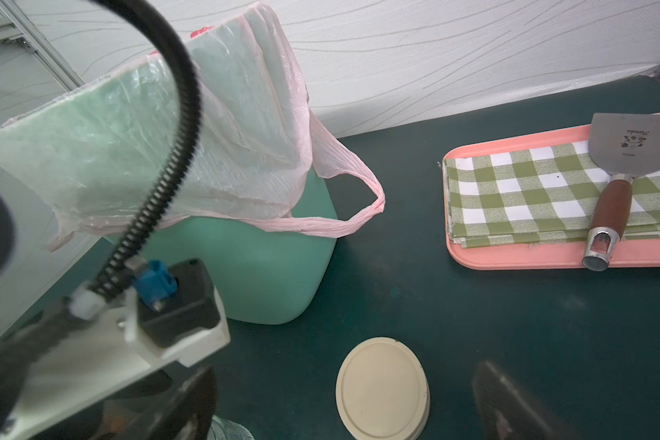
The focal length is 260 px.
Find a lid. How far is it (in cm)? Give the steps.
Position in the image: (381, 382)
Endpoints: (336, 394), (428, 394)
Span in the image = 428 - 336 = 92 px
Actual span ~ 7.8 cm
Depth = focal length * actual span / span in the image = 260 * 7.8 / 92 = 22.0 cm
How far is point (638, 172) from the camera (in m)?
0.287
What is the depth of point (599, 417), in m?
0.185
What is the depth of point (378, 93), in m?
0.549
